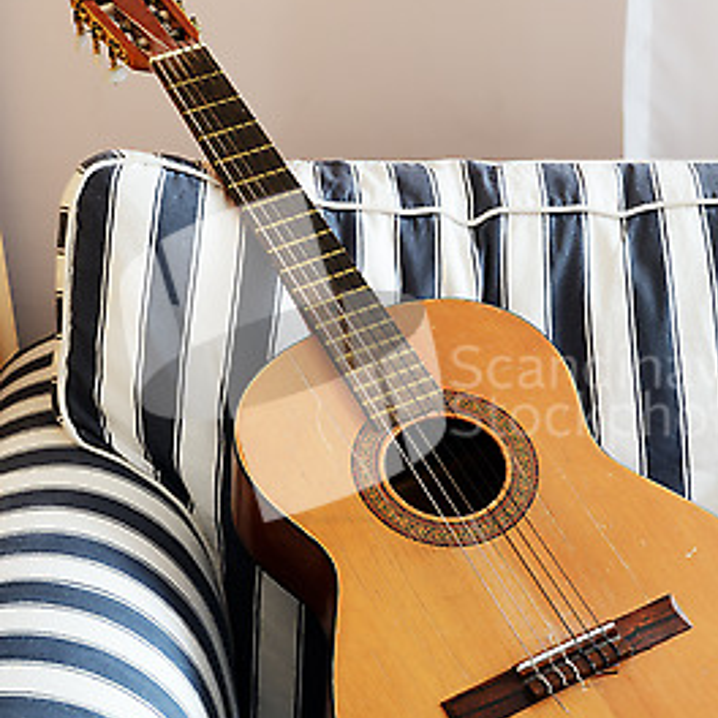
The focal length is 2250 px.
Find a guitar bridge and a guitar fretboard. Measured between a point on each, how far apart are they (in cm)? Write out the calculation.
Guitar bridge: at (564, 664), depth ~ 181.4 cm
Guitar fretboard: at (300, 243), depth ~ 200.1 cm
Difference in the image plane ~ 41.6 cm
Depth difference = 200.1 - 181.4 = 18.7 cm
Straight-line distance = sqrt(difference in the image plane**2 + depth difference**2) = sqrt(41.6**2 + 18.7**2) = 45.6 cm
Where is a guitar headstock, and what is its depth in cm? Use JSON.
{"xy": [131, 17], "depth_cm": 208.8}
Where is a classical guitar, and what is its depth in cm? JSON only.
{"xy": [488, 575], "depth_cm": 187.0}
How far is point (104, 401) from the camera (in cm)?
197.9
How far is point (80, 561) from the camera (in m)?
1.814
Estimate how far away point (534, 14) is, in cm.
247.9
